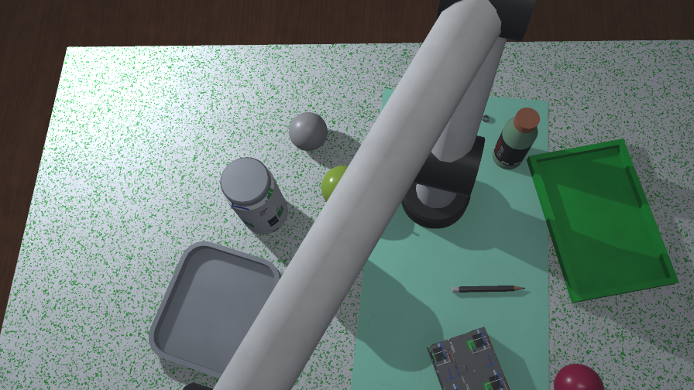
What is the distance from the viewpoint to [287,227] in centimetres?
78.9

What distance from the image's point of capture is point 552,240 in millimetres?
757

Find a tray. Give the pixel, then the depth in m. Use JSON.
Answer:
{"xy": [211, 306], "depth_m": 0.753}

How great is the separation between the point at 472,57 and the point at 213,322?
49.3 centimetres

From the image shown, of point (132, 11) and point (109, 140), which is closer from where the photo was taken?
point (109, 140)

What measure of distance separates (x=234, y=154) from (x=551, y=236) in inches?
18.64

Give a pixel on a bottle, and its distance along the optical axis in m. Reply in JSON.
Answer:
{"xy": [516, 138], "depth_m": 0.717}

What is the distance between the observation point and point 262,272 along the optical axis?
0.765 m

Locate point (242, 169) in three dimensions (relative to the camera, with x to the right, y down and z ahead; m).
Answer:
(-0.128, -0.032, 0.676)

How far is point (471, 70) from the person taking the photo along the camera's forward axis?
1.551ft

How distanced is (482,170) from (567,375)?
0.297 meters

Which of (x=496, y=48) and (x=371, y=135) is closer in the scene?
(x=371, y=135)

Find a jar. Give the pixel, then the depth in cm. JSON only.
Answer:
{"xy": [254, 195], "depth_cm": 66.3}

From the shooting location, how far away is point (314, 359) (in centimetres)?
72.5

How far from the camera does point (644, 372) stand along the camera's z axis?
697 millimetres

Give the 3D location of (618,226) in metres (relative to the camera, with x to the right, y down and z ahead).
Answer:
(0.374, 0.043, 0.758)

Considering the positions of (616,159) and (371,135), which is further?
(616,159)

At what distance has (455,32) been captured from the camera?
1.532 ft

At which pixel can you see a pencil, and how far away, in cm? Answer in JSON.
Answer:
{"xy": [485, 289], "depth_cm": 73.5}

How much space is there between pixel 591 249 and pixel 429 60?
43.0cm

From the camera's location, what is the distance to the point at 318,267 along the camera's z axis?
0.440 m
